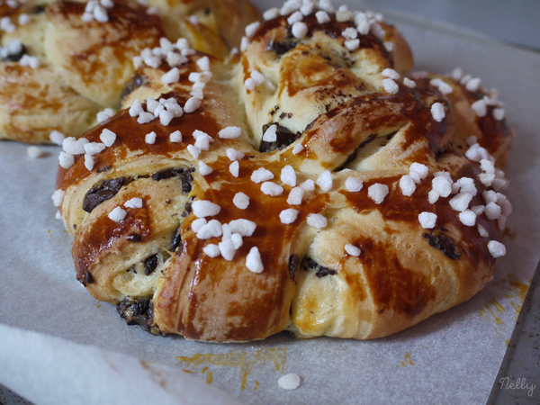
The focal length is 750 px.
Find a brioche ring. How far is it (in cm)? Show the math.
Pixel: (291, 190)
Opposite edges: (64, 215), (503, 157)
Size in the image = √((503 - 64)² + (215 - 157)²) = 443 px
Physical size ≈ 14.0 cm
Depth = focal length × physical size / size in the image = 750 × 14.0 / 443 = 23.7 cm
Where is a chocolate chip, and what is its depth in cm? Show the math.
Pixel: (139, 314)
Opposite edges: (120, 302), (166, 334)
Size in the image = √((166 - 120)² + (334 - 302)²) = 56 px
Physical size ≈ 1.8 cm
Depth = focal length × physical size / size in the image = 750 × 1.8 / 56 = 24.1 cm
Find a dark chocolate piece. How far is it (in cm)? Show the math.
Pixel: (103, 193)
Opposite edges: (83, 206), (124, 177)
Size in the image = √((124 - 83)² + (206 - 177)²) = 50 px
Physical size ≈ 1.6 cm
Depth = focal length × physical size / size in the image = 750 × 1.6 / 50 = 24.0 cm
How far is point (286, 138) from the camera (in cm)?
24.6
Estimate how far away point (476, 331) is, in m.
0.241
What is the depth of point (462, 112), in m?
0.289
